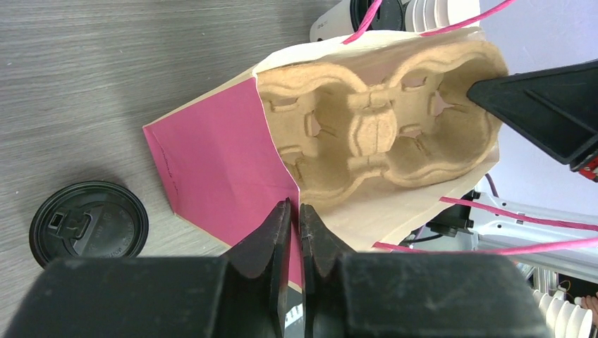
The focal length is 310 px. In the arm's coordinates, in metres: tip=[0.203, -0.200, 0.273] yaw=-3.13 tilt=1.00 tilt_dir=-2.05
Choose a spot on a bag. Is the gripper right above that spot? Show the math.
Bag: pixel (229, 172)
Spot straight below the gripper: (255, 199)
Error right in the picture ≈ -0.010 m
Error up in the picture ≈ 0.016 m
Picture right, in the arm's axes = (cos(yaw), sin(yaw)) = (cos(-3.13), sin(-3.13)) = (-1.000, -0.012)
Picture up, in the arm's axes = (-sin(yaw), cos(yaw)) = (0.012, -1.000)
Move = error right × picture right + error up × picture up = -0.010 × (-1.000, -0.012) + 0.016 × (0.012, -1.000) = (0.010, -0.016) m
Target = tip + move = (0.203, -0.200) + (0.010, -0.016) = (0.213, -0.216) m
Distance to move = √(0.010² + (-0.016)²) = 0.019 m
Lined up (within 0.02 m)? 0.019 < 0.02, so yes
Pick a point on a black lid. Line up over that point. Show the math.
Black lid: pixel (90, 223)
Spot straight below the gripper: (255, 199)
Error right in the picture ≈ -0.077 m
Error up in the picture ≈ -0.036 m
Picture right, in the arm's axes = (cos(yaw), sin(yaw)) = (cos(-3.13), sin(-3.13)) = (-1.000, -0.012)
Picture up, in the arm's axes = (-sin(yaw), cos(yaw)) = (0.012, -1.000)
Move = error right × picture right + error up × picture up = -0.077 × (-1.000, -0.012) + (-0.036) × (0.012, -1.000) = (0.077, 0.037) m
Target = tip + move = (0.203, -0.200) + (0.077, 0.037) = (0.280, -0.163) m
Distance to move = √(0.077² + 0.037²) = 0.085 m
Lined up to begin with (within 0.02 m)? 0.085 ≥ 0.02, so no
